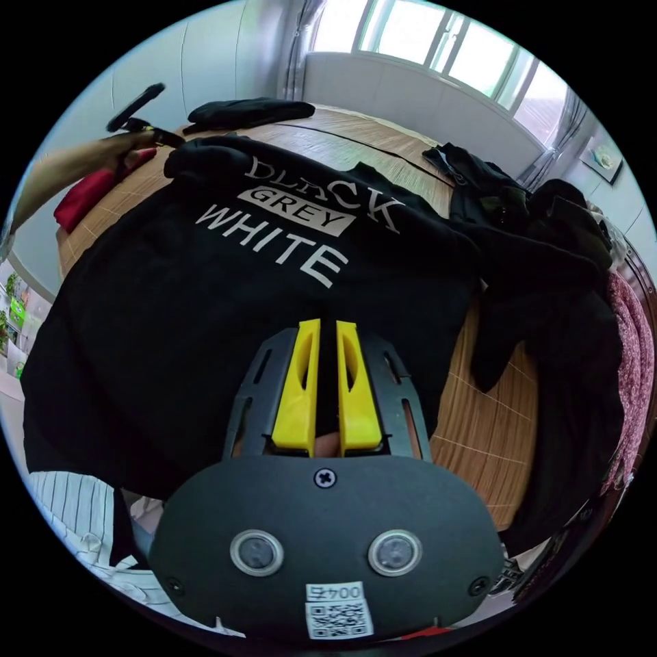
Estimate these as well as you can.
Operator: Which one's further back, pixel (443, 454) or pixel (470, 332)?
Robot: pixel (470, 332)
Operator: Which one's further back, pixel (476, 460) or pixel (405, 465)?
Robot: pixel (476, 460)
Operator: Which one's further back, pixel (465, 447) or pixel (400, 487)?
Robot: pixel (465, 447)
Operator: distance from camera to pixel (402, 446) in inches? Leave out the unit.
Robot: 2.2
